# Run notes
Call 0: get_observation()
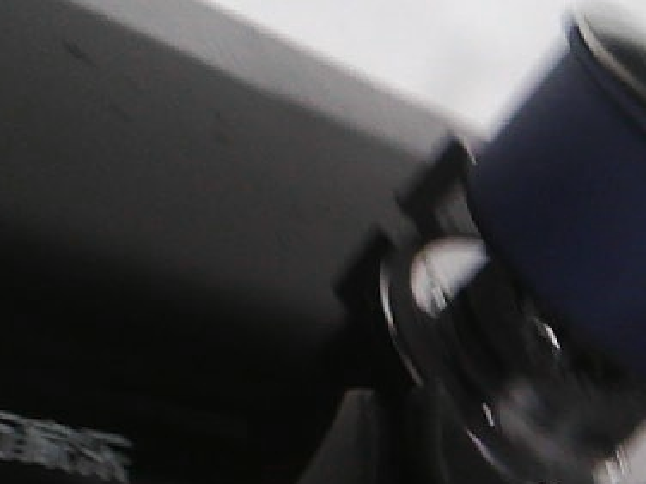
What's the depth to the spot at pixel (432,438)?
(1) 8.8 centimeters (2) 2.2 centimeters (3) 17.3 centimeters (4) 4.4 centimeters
(1) 8.8 centimeters
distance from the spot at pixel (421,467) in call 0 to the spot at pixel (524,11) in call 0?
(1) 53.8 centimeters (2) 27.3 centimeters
(1) 53.8 centimeters
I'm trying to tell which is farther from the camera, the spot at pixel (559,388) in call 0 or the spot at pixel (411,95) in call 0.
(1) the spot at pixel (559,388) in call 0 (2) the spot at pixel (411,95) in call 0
(2) the spot at pixel (411,95) in call 0
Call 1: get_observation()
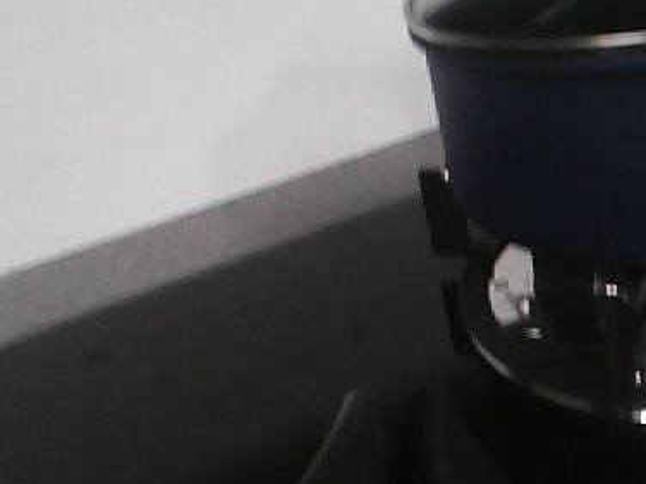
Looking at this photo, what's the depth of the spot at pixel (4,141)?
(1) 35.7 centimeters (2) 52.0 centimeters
(2) 52.0 centimeters
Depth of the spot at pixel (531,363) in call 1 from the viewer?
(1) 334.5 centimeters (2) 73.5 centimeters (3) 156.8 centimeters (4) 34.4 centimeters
(4) 34.4 centimeters
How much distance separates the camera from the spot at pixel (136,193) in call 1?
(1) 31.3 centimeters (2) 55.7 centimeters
(2) 55.7 centimeters
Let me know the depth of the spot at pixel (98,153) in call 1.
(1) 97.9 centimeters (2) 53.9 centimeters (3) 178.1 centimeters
(2) 53.9 centimeters
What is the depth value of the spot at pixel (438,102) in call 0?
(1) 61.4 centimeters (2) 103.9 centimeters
(1) 61.4 centimeters
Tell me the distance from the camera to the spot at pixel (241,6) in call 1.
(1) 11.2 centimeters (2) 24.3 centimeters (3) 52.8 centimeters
(3) 52.8 centimeters
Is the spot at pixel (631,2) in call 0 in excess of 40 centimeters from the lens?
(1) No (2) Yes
(2) Yes
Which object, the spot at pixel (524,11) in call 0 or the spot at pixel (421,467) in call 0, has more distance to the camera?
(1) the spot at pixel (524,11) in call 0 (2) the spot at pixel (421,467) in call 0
(1) the spot at pixel (524,11) in call 0
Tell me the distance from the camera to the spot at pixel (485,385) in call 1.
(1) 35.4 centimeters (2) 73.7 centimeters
(1) 35.4 centimeters
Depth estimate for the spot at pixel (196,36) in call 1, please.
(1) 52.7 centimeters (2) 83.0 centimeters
(1) 52.7 centimeters
